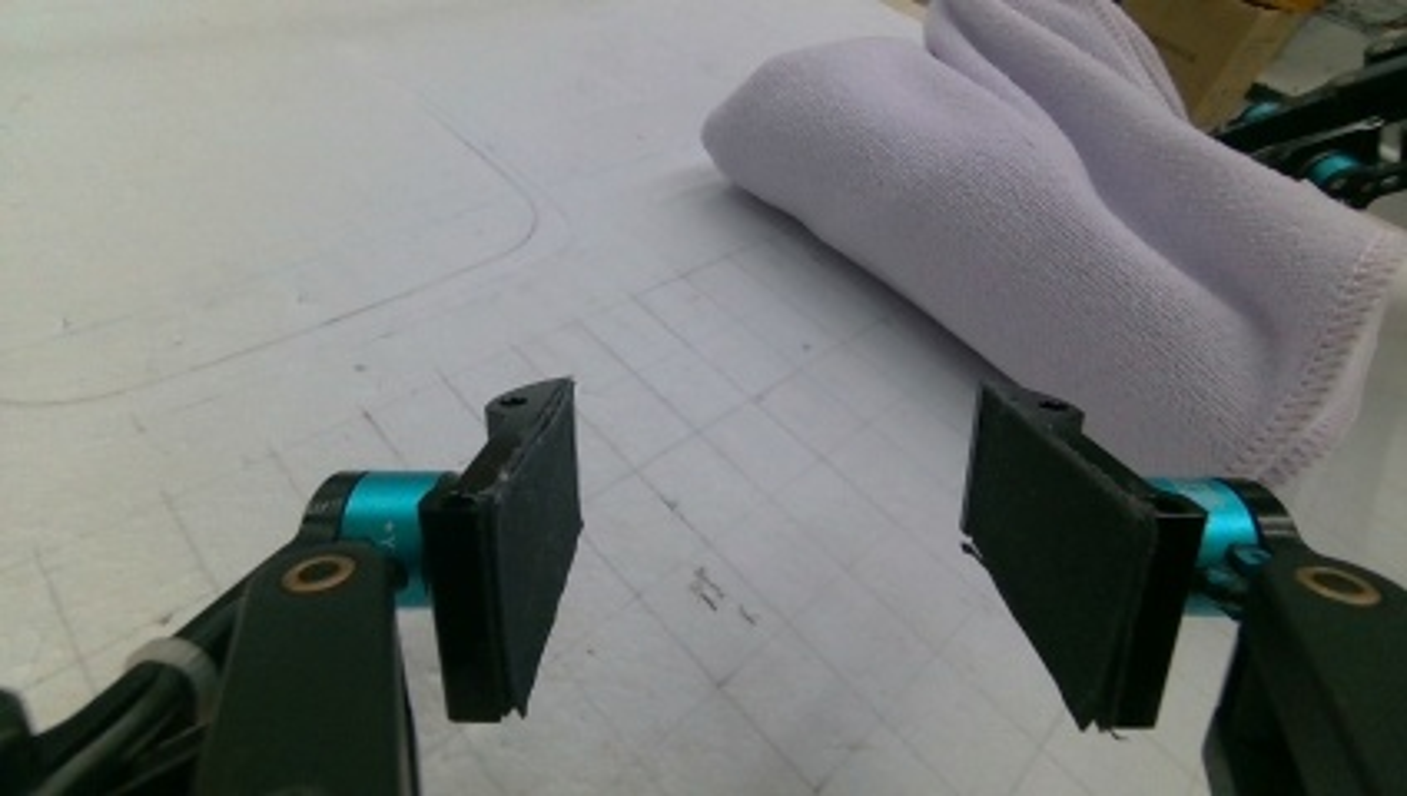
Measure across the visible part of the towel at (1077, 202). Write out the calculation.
True size ~ 17.2 cm
Opposite edges: (850, 40), (1357, 402)
Apparent size = sqrt((1357 - 850)**2 + (402 - 40)**2) = 623 px
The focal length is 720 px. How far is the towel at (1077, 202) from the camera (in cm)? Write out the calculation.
Depth = focal length * true size / apparent size = 720 * 17.2 / 623 = 19.9 cm
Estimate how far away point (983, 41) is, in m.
0.240
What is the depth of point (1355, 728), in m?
0.050
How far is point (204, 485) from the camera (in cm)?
14.1
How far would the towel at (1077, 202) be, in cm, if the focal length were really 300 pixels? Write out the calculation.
Depth = focal length * true size / apparent size = 300 * 17.2 / 623 = 8.3 cm
